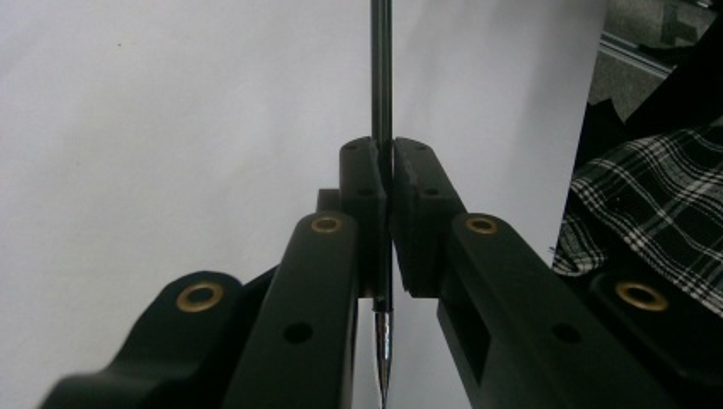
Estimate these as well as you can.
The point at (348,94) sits 200 millimetres from the camera.
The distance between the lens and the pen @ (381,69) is 114 millimetres.
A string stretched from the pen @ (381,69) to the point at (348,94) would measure 89 millimetres.
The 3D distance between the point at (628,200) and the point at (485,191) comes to 115 millimetres.
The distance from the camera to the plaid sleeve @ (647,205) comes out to 232 millimetres.
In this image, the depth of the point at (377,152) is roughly 116 millimetres.
